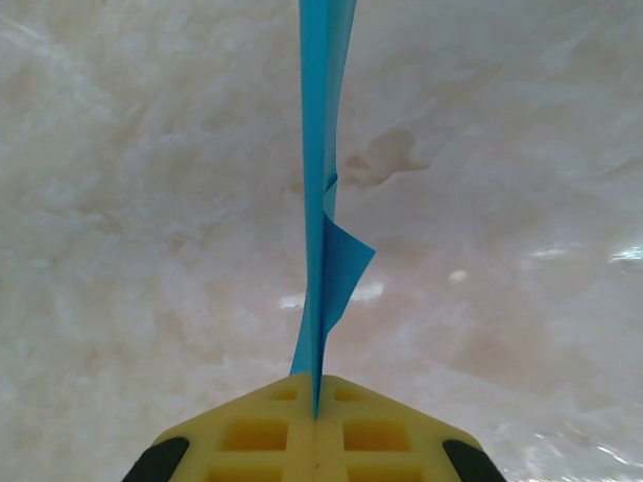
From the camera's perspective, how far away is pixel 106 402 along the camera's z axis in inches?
11.58

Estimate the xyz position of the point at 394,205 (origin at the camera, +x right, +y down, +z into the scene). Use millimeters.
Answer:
(39, -19, 224)

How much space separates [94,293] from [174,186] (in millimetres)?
107

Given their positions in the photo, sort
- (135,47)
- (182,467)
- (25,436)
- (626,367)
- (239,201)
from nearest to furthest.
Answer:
(182,467) → (626,367) → (239,201) → (135,47) → (25,436)

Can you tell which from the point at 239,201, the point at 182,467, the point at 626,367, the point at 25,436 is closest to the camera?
the point at 182,467

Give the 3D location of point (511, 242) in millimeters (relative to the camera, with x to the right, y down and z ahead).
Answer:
(93, 1, 202)

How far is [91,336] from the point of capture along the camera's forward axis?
0.302 metres

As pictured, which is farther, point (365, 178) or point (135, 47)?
point (135, 47)

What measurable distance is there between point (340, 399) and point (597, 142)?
18.3 centimetres

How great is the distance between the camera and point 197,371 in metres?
0.266

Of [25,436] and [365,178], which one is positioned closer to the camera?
[365,178]

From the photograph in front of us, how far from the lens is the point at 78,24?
0.318 metres

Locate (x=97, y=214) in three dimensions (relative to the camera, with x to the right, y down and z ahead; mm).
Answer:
(-168, -20, 303)

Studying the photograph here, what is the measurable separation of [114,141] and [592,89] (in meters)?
0.299

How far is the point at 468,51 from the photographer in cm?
21.3

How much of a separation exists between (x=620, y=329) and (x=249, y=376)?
196 mm

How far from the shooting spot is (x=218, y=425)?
67 millimetres

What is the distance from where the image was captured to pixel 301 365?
23.9 cm

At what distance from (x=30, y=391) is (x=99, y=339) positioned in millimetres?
91

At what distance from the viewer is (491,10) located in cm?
21.0

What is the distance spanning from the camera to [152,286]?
0.282m

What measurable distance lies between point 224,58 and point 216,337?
180 mm
